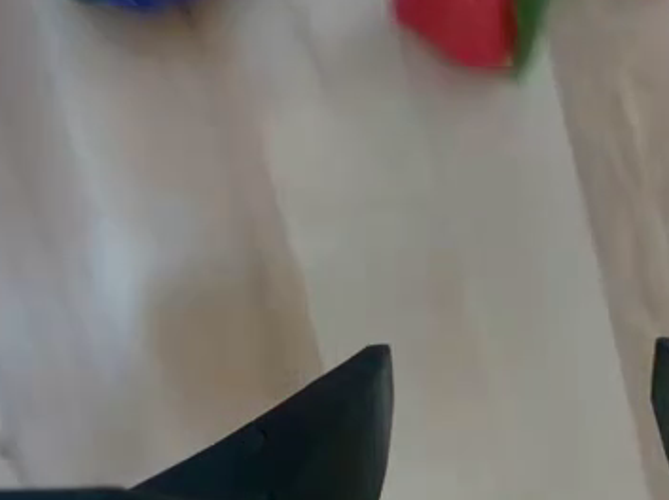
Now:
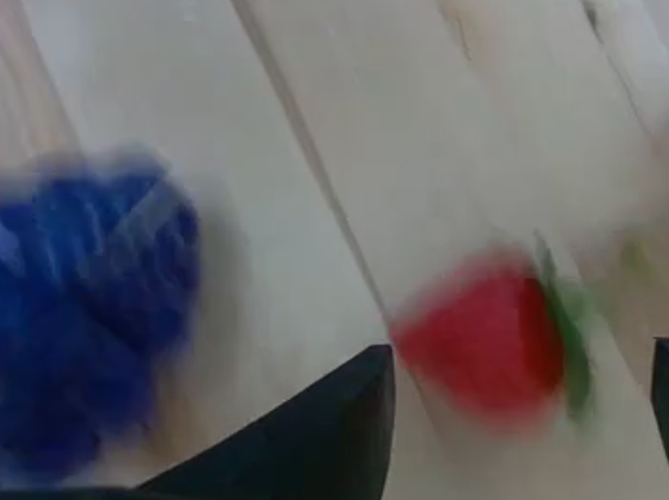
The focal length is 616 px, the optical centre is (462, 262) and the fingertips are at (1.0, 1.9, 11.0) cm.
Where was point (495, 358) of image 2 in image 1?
[467, 32]
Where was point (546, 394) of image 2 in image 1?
[499, 58]
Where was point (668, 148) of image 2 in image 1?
out of view
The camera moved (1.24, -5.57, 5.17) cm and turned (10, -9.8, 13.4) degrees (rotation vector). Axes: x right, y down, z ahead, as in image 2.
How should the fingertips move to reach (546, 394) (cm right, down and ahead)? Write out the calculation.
Match in image 1: (499, 58)
Lens distortion: small
With the camera's turn undone = (499, 58) rotated by (-10, 9.8, -13.4) degrees = (567, 154)
Disparity in y = 154 − 394 = -240 px
Pixels from centre = 154 − 262 = -108 px
Depth = (focal length × move down − pixels from centre × move ahead) ÷ disparity = (616 × (-5.57) − (-108) × 5.17) ÷ (-240) = (-3431.12 − (-558.36)) ÷ (-240) = -2872.76 ÷ (-240) = 12.0 cm
Right of the camera = (x − centre x) × depth ÷ focal length = (546 − 462) × 12.0 ÷ 616 = 1.6 cm
Down from the camera = (y − centre y) × depth ÷ focal length = (394 − 262) × 12.0 ÷ 616 = 2.6 cm
From the fingertips = (right, down, depth) − fingertips = (1.6, 2.6, 12.0) − (1.0, 1.9, 11.0) = (0.6, 0.7, 1.0) cm
Between the fingers? maybe
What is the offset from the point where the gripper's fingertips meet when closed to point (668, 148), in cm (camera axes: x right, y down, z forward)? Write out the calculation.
Match in image 1: out of view, so can't triangulate
Estimated depth ≈ 14.6 cm
Right of the camera = (x − centre x) × depth ÷ focal length = (668 − 462) × 14.6 ÷ 616 = 4.9 cm
Down from the camera = (y − centre y) × depth ÷ focal length = (148 − 262) × 14.6 ÷ 616 = -2.7 cm
From the fingertips = (right, down, depth) − fingertips = (4.9, -2.7, 14.6) − (1.0, 1.9, 11.0) = (3.9, -4.6, 3.6) cm
Between the fingers? no
